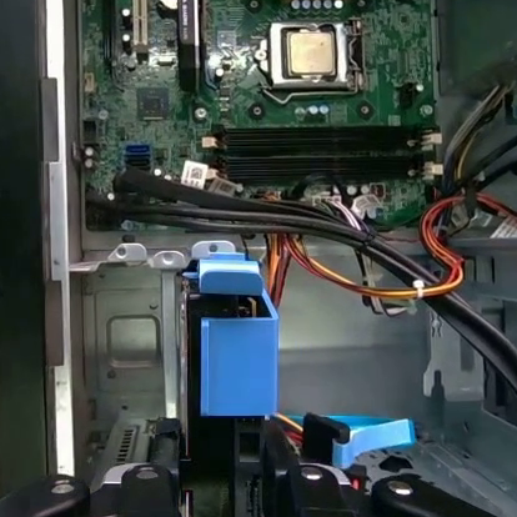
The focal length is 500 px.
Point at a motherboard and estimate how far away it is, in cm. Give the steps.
Location: (252, 66)
Edge pixels: (83, 81), (433, 81)
Apparent size = 433 - 83 = 350 px
True size ≈ 24.2 cm
Distance from the camera = focal length · true size / apparent size = 500 · 24.2 / 350 = 34.6 cm
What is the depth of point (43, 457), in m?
0.176
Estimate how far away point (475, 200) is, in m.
0.301
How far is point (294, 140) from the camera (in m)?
0.331
